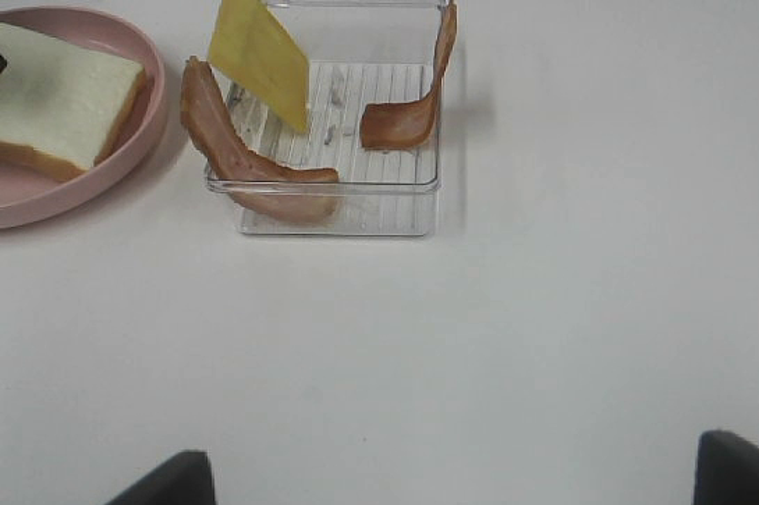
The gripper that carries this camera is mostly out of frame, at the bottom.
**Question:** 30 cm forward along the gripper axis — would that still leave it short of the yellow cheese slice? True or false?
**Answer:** true

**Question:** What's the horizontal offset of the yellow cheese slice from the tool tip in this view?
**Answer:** left by 11.6 cm

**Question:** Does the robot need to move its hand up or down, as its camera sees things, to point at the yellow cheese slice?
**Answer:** up

